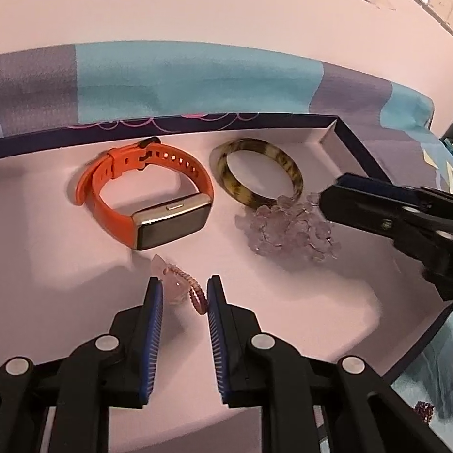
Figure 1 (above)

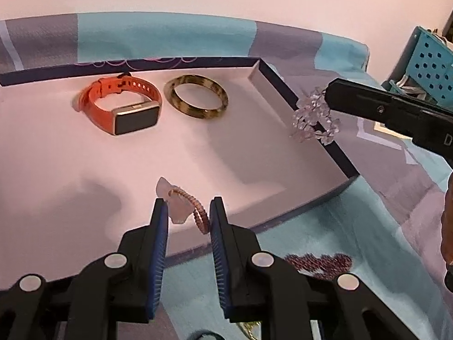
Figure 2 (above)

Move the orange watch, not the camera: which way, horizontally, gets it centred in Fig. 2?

right

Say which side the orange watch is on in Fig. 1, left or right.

left

